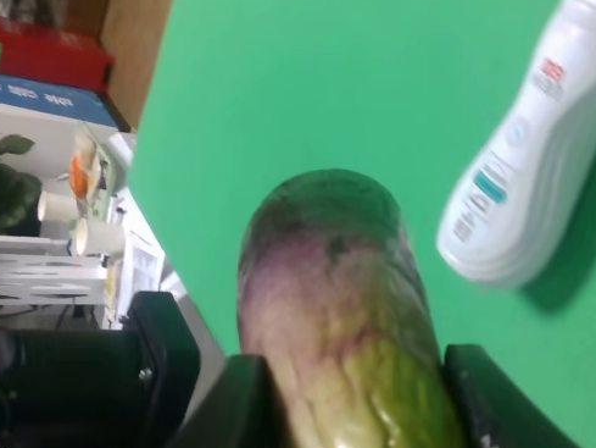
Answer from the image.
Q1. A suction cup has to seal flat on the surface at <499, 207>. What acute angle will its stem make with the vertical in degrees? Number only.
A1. 17

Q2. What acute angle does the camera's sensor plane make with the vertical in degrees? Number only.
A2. 32

